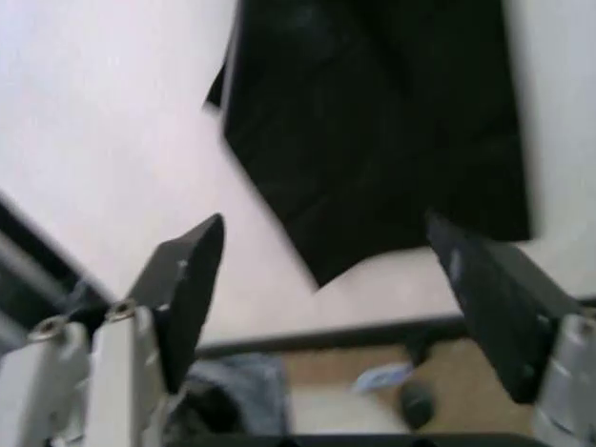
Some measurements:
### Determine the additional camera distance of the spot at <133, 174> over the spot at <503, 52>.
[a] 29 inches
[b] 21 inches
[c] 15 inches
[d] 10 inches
[d] 10 inches

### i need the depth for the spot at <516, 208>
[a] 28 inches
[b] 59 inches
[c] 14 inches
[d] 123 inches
[c] 14 inches

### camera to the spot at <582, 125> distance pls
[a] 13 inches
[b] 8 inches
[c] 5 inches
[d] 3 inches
[a] 13 inches

